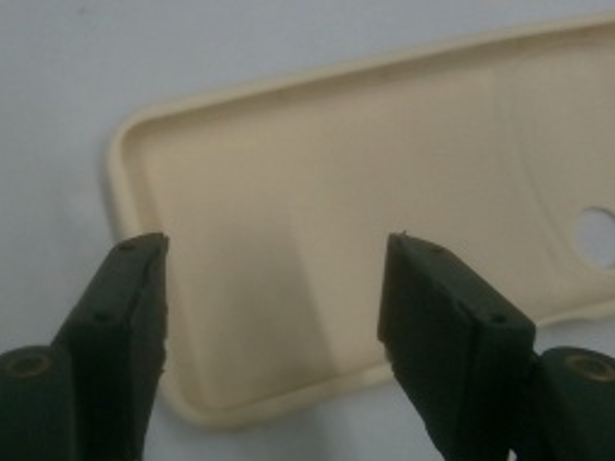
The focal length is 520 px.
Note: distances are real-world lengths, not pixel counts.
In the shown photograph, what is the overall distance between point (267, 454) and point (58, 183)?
0.088m

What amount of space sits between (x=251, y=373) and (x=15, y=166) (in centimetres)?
8.2

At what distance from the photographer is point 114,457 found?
68 millimetres

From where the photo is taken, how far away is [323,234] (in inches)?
5.69

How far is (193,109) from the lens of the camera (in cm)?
14.2

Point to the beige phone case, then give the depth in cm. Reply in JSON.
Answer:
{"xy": [426, 202], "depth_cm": 15.4}

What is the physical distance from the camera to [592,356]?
7.5cm

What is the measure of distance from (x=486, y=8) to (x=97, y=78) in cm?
12.0

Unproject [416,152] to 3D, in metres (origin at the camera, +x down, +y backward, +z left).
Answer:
(-0.022, -0.156, -0.030)

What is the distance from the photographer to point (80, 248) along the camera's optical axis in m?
0.128

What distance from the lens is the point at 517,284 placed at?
155mm

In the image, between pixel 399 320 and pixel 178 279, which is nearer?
pixel 399 320

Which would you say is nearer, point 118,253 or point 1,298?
point 118,253

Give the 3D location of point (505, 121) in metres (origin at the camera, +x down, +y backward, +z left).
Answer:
(-0.032, -0.165, -0.057)

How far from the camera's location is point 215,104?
144mm

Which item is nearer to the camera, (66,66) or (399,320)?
(399,320)

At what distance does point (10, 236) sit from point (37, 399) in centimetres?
8.4

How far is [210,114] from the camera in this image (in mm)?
144
